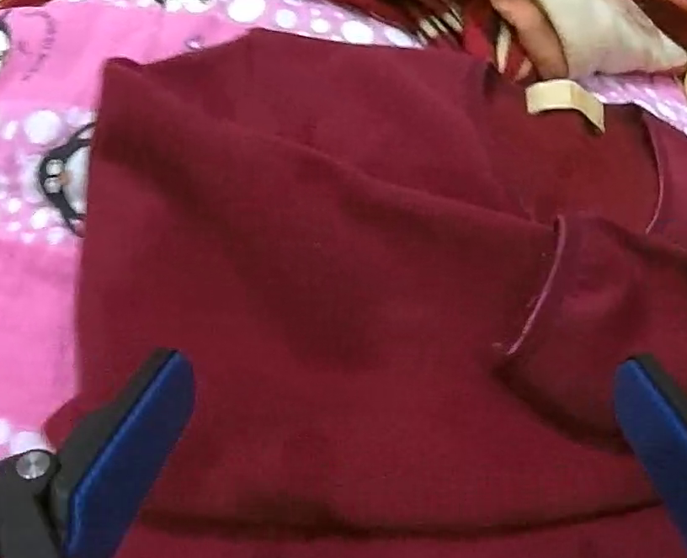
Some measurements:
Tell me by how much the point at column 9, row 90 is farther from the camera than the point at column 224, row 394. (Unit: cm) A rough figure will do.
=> 4 centimetres.
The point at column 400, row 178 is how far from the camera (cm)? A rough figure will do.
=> 20 centimetres.
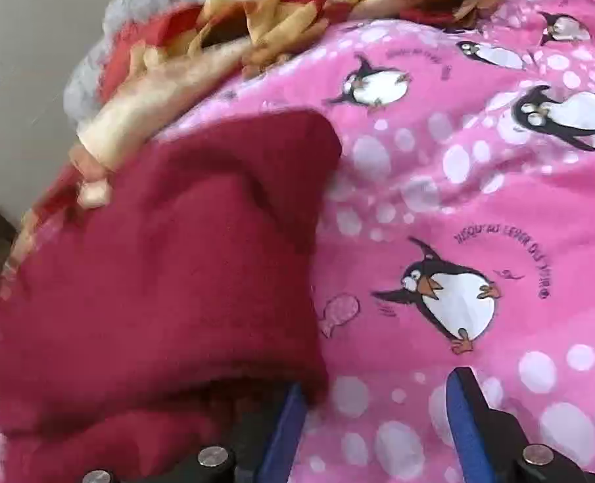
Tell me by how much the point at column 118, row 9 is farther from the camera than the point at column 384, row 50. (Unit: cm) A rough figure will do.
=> 60 centimetres.
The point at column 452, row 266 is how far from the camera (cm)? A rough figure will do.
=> 16 centimetres.
